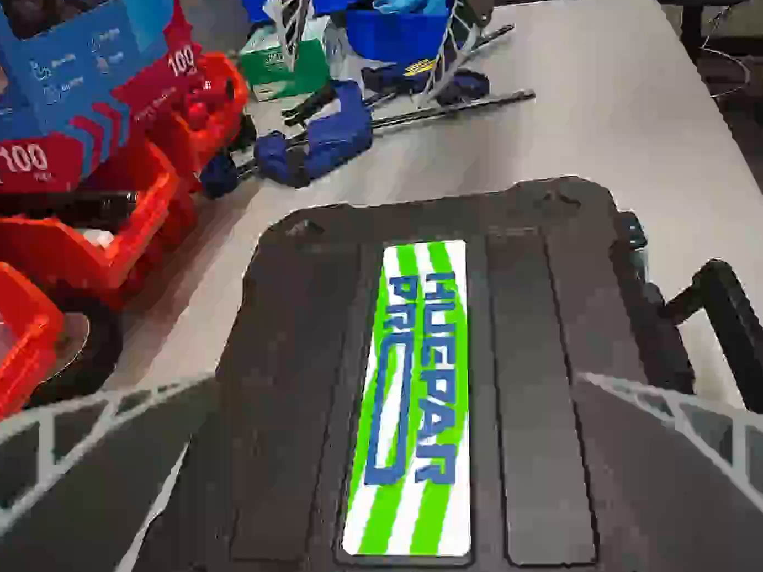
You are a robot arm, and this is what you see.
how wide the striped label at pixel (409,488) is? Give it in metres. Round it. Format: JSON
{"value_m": 0.04}
